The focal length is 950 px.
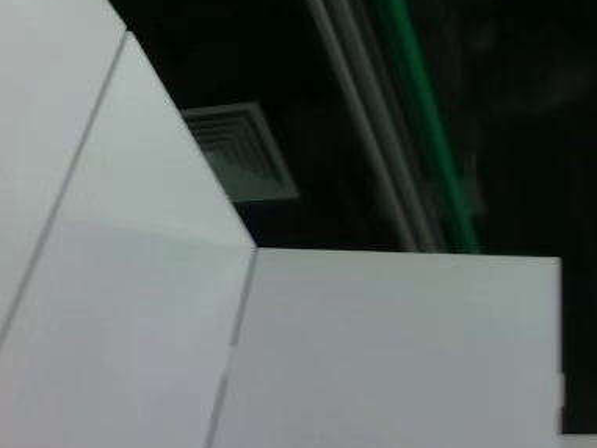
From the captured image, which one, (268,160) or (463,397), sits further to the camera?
(268,160)

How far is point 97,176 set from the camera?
93.9 cm

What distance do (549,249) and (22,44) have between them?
3495 mm

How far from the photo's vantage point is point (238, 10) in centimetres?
323.8

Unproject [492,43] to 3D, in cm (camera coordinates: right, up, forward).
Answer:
(65.0, 60.8, 323.1)

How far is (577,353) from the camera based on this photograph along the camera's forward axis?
15.241 feet

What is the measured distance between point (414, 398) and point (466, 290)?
164mm

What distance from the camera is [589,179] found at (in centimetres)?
372.5

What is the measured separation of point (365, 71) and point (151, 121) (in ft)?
5.486

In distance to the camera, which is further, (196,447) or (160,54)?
(160,54)

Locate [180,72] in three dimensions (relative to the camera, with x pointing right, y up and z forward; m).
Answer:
(-0.428, 0.553, 3.450)

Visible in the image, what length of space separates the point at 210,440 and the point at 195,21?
8.031ft

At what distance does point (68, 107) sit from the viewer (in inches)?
35.52

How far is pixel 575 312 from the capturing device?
4.398 meters

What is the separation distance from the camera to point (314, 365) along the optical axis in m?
1.138

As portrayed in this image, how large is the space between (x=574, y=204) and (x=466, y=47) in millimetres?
1086

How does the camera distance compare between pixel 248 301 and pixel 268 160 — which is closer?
pixel 248 301

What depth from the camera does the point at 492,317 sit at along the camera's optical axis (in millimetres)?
1150

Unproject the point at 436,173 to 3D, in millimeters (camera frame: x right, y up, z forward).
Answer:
(428, 159, 2989)

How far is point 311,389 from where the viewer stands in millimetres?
1117

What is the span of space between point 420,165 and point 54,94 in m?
2.206
